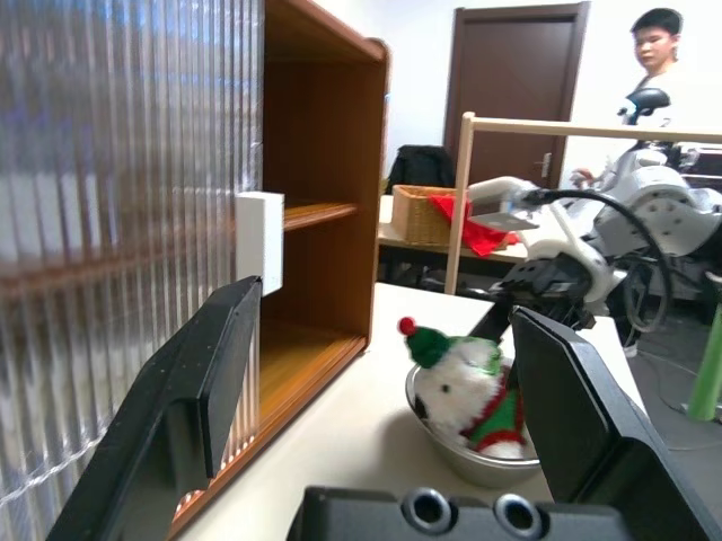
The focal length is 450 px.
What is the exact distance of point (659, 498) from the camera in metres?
0.065

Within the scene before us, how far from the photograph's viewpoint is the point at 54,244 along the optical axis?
16.3cm

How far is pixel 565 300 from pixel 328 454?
0.209 m

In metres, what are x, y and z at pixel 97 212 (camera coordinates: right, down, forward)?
(-0.105, -0.024, 0.176)

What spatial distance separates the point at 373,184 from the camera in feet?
1.484

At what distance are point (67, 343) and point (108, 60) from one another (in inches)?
4.42

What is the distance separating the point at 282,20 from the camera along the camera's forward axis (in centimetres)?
31.2

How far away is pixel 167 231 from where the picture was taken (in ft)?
0.693

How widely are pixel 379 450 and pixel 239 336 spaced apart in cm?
29.5

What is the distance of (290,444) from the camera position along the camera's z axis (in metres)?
0.347

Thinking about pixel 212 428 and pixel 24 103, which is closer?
pixel 212 428

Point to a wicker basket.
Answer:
[434, 214]

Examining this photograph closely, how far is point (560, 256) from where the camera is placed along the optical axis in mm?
318

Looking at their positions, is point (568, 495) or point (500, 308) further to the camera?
point (500, 308)

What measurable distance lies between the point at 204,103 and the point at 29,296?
11.9 cm

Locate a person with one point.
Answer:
[656,51]

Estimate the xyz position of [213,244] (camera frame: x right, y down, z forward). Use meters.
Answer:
(-0.080, -0.015, 0.242)

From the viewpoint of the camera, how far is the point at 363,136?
1.454 ft
